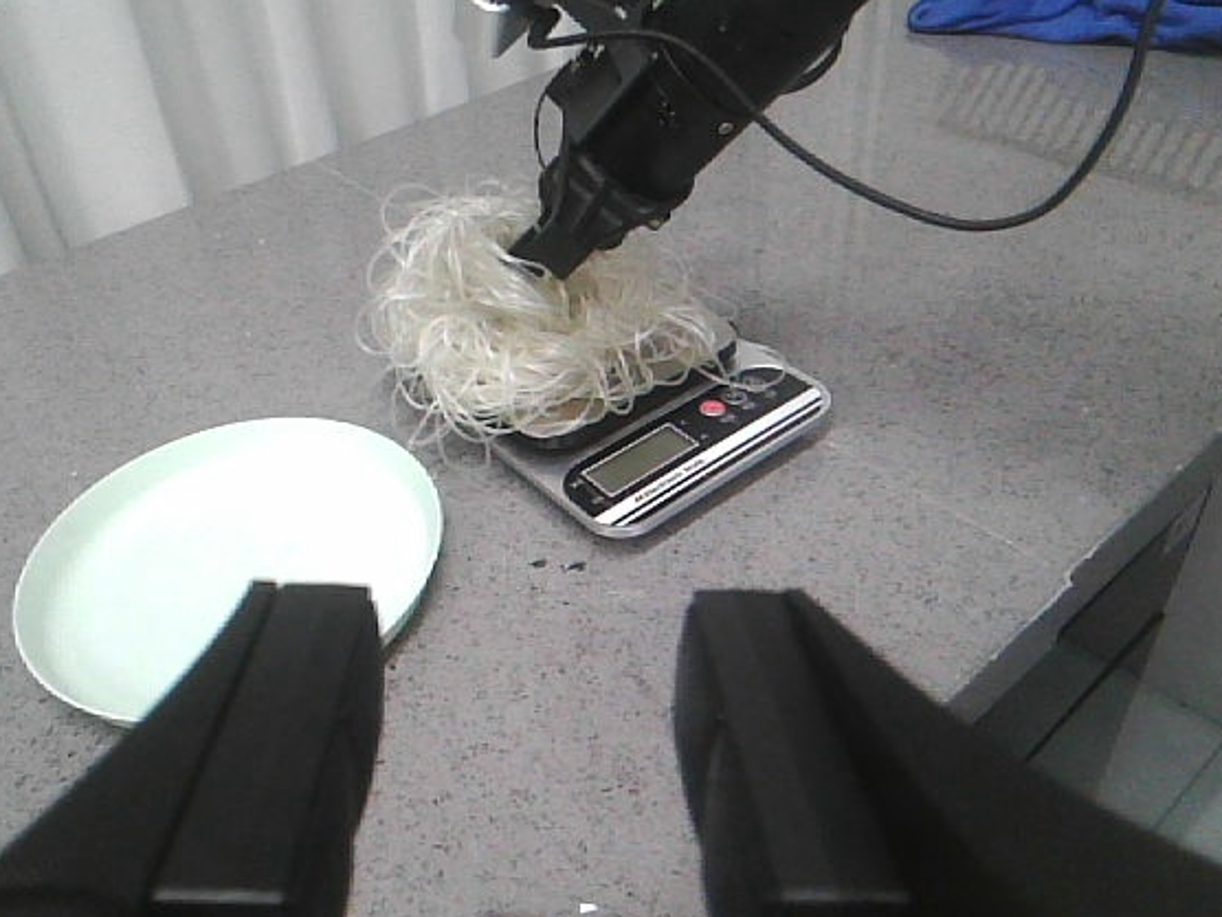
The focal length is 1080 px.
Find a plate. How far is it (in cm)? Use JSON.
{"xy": [203, 555], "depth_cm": 49.3}
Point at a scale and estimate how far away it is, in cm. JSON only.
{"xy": [678, 449], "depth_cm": 49.6}
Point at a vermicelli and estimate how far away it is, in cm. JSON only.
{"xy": [535, 337], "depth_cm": 50.3}
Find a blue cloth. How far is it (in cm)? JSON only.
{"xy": [1071, 7], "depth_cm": 93.1}
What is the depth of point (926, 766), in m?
0.080
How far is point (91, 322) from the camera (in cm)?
68.5
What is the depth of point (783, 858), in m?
0.080
